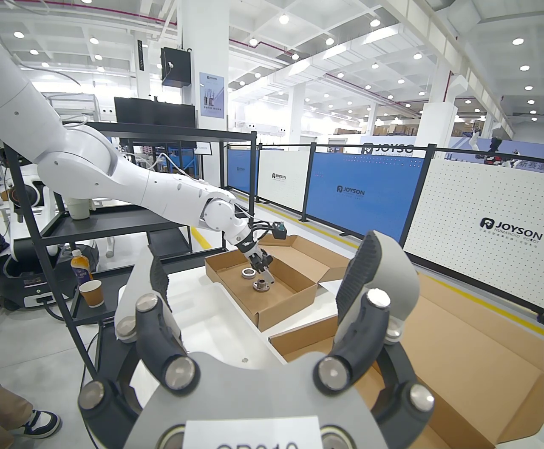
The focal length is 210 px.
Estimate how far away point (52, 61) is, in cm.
383.0
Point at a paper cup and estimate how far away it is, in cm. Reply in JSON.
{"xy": [91, 290], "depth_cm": 72.4}
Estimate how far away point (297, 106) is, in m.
5.422
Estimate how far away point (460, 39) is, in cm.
293.3
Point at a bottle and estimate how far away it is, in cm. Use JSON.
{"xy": [80, 264], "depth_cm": 80.4}
